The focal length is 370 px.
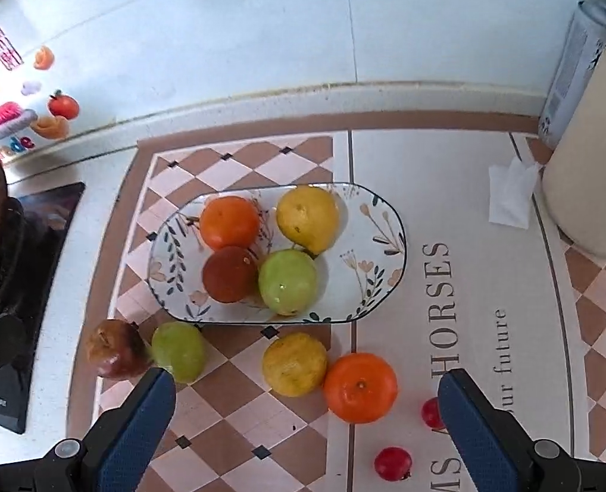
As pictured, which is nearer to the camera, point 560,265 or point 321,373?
point 321,373

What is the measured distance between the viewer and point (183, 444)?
319 millimetres

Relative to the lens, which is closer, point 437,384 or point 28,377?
point 437,384

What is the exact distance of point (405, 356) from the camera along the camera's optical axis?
12.98 inches

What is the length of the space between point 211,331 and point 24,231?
1.166ft

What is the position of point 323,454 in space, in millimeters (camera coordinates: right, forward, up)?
(19, 298, -190)

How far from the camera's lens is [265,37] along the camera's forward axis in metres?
0.399

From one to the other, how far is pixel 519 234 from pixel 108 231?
1.736 ft

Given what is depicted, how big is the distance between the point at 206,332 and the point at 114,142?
1.234 ft

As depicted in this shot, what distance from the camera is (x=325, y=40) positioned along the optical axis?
0.402m

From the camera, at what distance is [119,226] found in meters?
0.468

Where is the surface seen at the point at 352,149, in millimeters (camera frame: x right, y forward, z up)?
(63, 461, 125)

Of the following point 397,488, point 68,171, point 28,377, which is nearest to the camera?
point 397,488

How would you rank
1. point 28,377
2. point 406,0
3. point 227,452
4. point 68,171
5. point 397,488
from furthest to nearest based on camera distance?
1. point 68,171
2. point 28,377
3. point 406,0
4. point 227,452
5. point 397,488

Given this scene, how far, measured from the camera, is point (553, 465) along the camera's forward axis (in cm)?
5.7

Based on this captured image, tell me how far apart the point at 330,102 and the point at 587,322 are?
1.389 ft

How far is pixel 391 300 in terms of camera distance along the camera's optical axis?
359mm

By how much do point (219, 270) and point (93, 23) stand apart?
0.364m

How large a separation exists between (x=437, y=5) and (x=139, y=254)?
1.554 ft

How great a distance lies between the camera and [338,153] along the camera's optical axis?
461 mm

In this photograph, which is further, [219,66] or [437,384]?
[219,66]

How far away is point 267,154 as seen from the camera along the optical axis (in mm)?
480

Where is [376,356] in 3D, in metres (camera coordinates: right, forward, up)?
(0.064, 0.306, -0.095)
